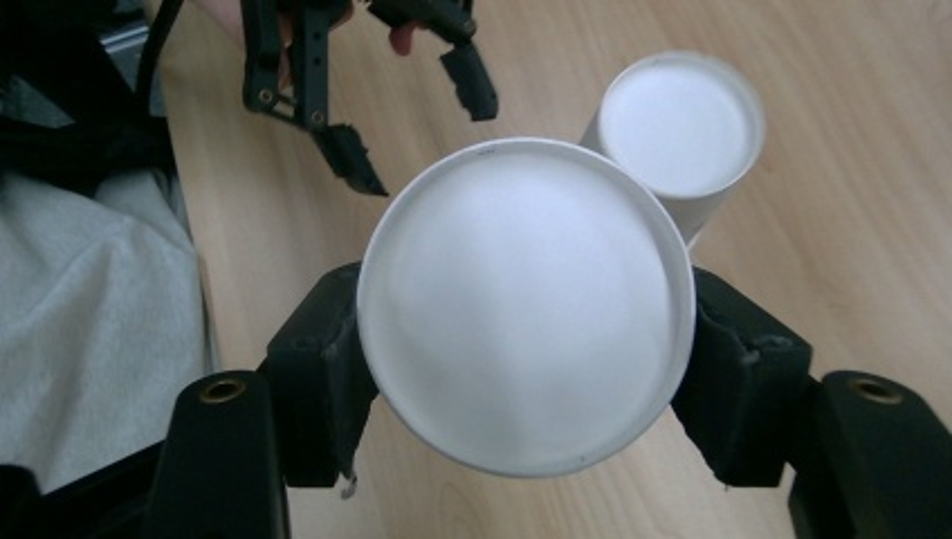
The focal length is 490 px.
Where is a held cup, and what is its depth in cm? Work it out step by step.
Location: (528, 295)
Edges: (526, 138), (526, 477)
Apparent span = 477 - 138 = 339 px
True span: about 5.4 cm
Depth = focal length * true span / apparent span = 490 * 5.4 / 339 = 7.8 cm
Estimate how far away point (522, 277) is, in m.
0.080
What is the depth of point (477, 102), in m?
0.271
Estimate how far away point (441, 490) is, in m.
0.310
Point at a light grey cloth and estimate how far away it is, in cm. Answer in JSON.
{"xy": [90, 326], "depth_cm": 30.1}
